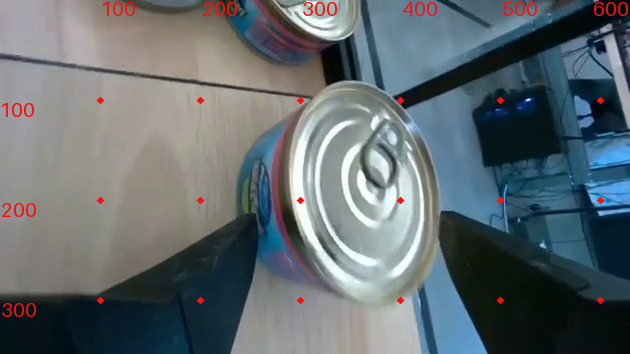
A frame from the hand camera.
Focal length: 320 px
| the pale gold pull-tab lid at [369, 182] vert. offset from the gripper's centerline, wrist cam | Up 12 mm |
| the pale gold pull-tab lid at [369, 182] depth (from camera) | 119 mm |
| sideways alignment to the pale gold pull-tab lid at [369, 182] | Right 10 mm |
